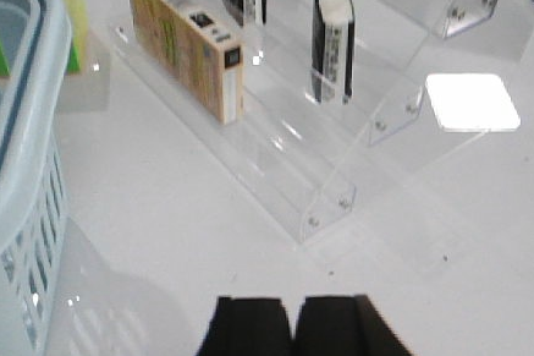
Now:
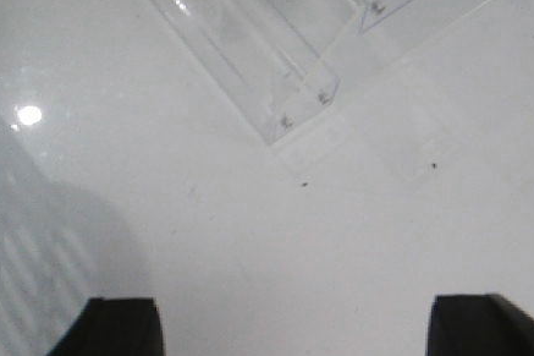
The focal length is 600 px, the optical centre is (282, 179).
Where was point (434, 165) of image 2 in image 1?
[445, 259]
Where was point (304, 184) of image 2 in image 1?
[331, 272]
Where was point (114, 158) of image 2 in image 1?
[168, 254]
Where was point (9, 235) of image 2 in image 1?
[79, 314]
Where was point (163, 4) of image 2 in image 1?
[211, 144]
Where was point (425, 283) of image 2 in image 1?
[444, 353]
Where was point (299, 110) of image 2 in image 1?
[324, 213]
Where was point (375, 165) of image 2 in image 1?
[391, 258]
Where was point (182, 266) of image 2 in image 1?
hidden
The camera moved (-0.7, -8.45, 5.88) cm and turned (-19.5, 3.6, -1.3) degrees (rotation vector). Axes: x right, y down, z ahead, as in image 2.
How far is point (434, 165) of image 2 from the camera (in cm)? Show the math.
In image 1: (445, 259)
Lens distortion: small
With the camera's turn undone = (445, 259) rotated by (19.5, -3.6, 1.3) degrees = (407, 56)
Parallax in y = 56 - 165 = -109 px
Pixels from centre = 56 - 179 = -123 px
Depth = (focal length · move down - pixels from centre · move ahead) / parallax = (600 · (-8.45) - (-123) · 5.88) / (-109) = (-5070 - (-723.24)) / (-109) = -4346.76 / (-109) = 39.9 cm
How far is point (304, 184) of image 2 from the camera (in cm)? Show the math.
In image 1: (331, 272)
Lens distortion: small
With the camera's turn undone = (331, 272) rotated by (19.5, -3.6, 1.3) degrees = (293, 66)
Parallax in y = 66 - 184 = -118 px
Pixels from centre = 66 - 179 = -113 px
Depth = (focal length · move down - pixels from centre · move ahead) / parallax = (600 · (-8.45) - (-113) · 5.88) / (-118) = (-5070 - (-664.44)) / (-118) = -4405.56 / (-118) = 37.3 cm
